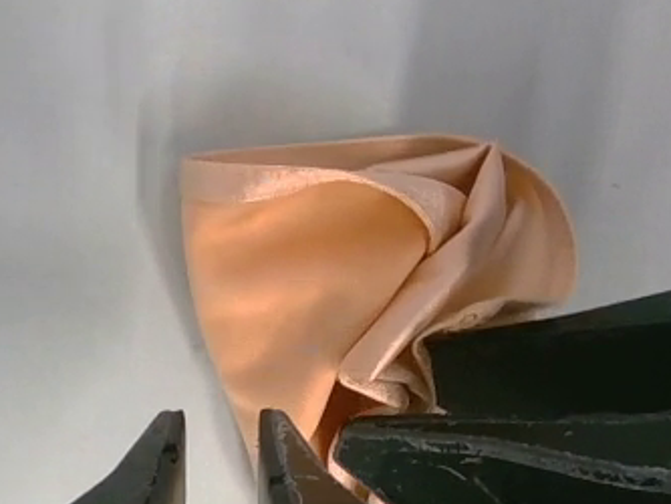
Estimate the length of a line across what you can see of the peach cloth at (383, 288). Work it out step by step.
Real size ≈ 6.6 cm
Edges: (370, 140), (394, 413)
Apparent size = √((394 - 370)² + (413 - 140)²) = 274 px
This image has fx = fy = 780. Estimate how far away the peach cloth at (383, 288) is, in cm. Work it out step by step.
Depth = focal length × real size / apparent size = 780 × 6.6 / 274 = 18.8 cm
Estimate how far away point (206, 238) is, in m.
0.173
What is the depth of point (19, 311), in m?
0.175
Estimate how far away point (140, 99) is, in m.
0.171
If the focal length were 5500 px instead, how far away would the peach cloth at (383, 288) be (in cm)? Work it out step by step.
Depth = focal length × real size / apparent size = 5500 × 6.6 / 274 = 132.5 cm
